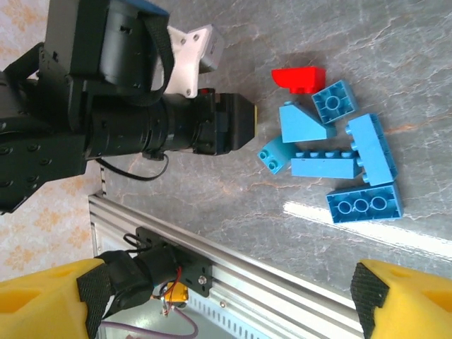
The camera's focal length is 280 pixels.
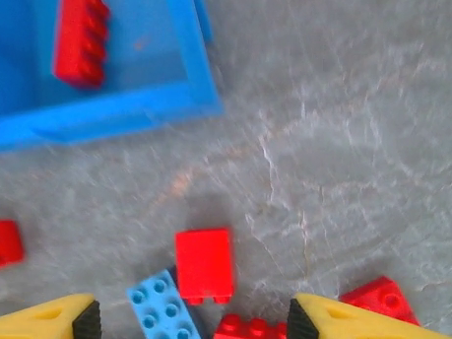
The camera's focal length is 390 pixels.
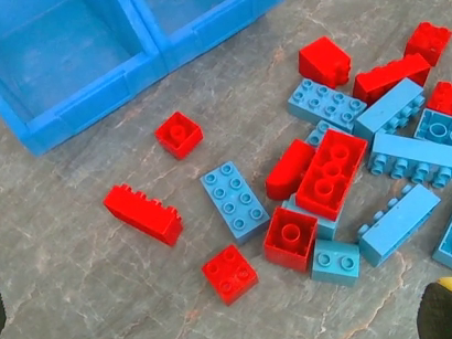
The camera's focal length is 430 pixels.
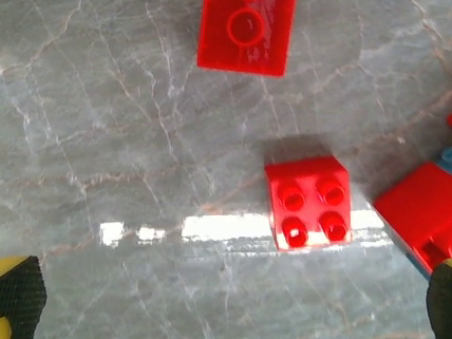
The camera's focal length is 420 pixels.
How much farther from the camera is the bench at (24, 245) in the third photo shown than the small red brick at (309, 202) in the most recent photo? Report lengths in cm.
22.4 cm.
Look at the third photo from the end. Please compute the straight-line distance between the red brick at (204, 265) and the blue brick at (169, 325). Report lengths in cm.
~4.7 cm.
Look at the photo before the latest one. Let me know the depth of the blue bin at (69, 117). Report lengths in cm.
~40.4 cm.
